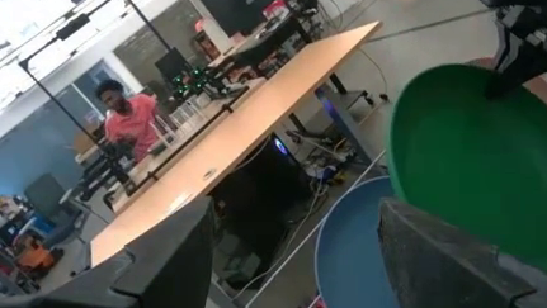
z offset the spot at (392, 39) from the spot at (486, 104) (feet):
11.7
depth at the spot at (396, 20) (feet):
14.4
3D dist the spot at (263, 48) to the spot at (392, 39) (feet):
5.4
the spot at (85, 146) to the spot at (225, 28) dist (feet):
8.6
the spot at (225, 28) z distance from camera (feet):
9.3
farther from viewpoint the spot at (85, 146) vs the spot at (439, 232):
spot at (85, 146)
the spot at (263, 48) depth (feet):
9.7
